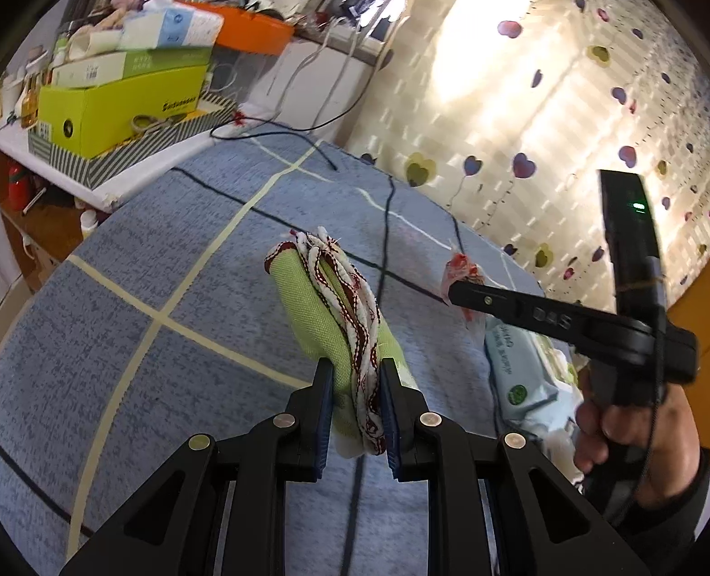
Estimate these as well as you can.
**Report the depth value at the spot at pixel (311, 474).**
It's roughly 2.5 inches from the lens.

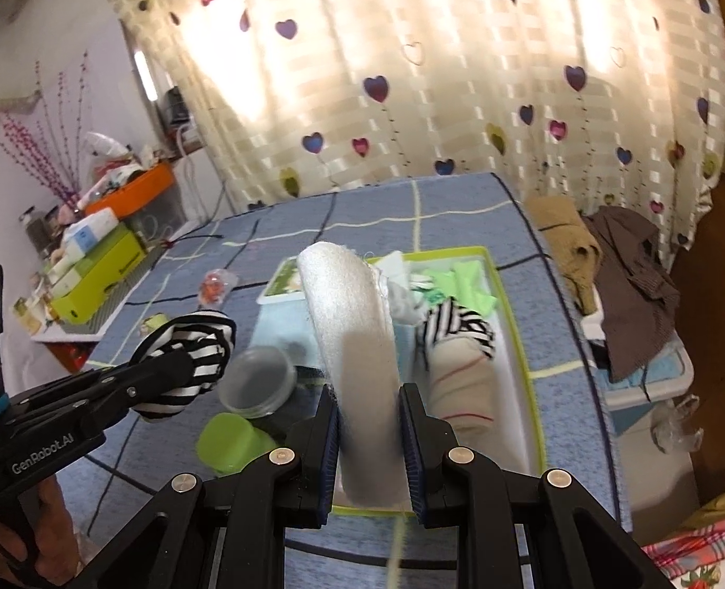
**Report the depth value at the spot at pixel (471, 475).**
It's roughly 2.6 inches from the lens.

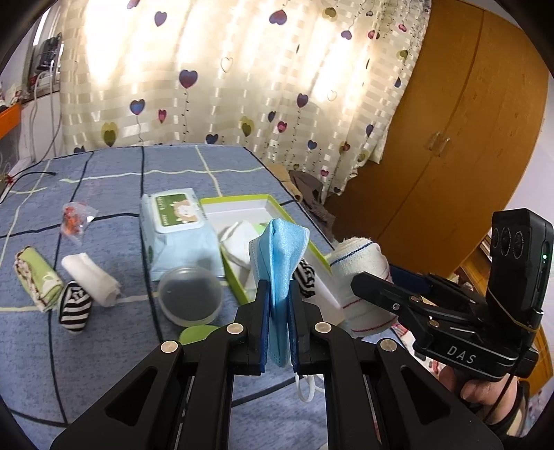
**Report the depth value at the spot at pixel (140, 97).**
It's roughly 16.2 inches from the lens.

